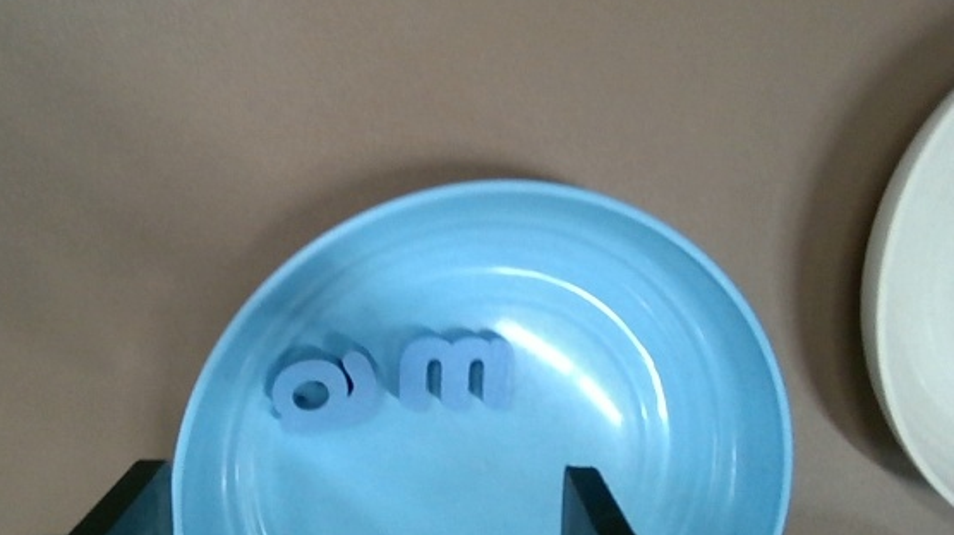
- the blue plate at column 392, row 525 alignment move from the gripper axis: right 4mm and down 36mm
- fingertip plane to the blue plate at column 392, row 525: 55mm
